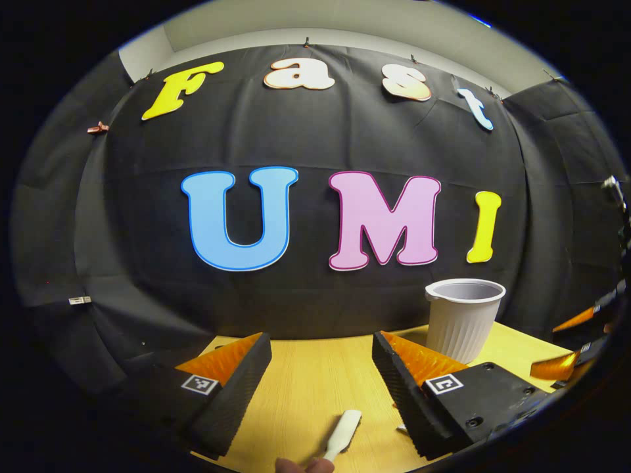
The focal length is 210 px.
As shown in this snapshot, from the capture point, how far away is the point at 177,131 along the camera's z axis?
1.220 ft

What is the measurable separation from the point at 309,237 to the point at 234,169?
236mm

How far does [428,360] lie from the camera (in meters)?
0.083

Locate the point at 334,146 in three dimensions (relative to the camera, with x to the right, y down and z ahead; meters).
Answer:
(0.040, -0.221, 0.417)

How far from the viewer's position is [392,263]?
479 millimetres

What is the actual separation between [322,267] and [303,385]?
1.008 ft

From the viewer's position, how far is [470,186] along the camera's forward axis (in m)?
0.467

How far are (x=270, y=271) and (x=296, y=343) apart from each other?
253mm

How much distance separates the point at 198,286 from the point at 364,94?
66.8 centimetres

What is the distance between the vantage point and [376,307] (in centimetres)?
49.7

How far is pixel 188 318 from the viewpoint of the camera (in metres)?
0.459

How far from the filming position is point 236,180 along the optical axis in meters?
0.411

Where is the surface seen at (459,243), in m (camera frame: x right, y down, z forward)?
(0.403, 0.019, 0.488)

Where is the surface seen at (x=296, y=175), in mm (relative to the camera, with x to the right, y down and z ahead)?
(-39, -144, 420)

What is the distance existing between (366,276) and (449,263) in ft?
0.833

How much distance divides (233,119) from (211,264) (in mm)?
376

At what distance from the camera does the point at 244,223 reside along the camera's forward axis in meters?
0.427

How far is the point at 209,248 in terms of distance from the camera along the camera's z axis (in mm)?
422
